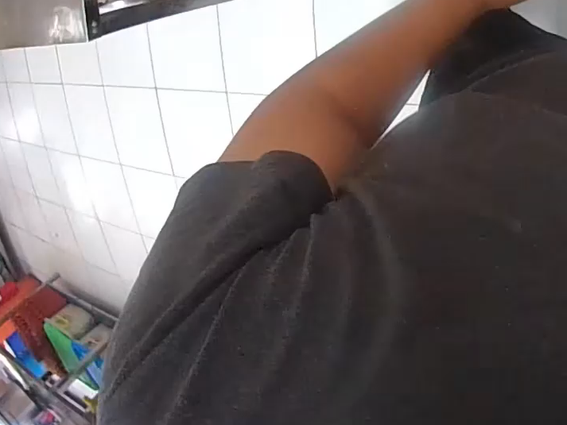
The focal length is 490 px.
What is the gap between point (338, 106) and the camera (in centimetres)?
36.5

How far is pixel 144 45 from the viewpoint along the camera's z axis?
188.6cm

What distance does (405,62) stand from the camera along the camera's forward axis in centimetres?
39.9

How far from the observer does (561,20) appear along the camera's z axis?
3.367 feet

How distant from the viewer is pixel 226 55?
1.68 m

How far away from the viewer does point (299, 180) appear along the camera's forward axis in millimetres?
240
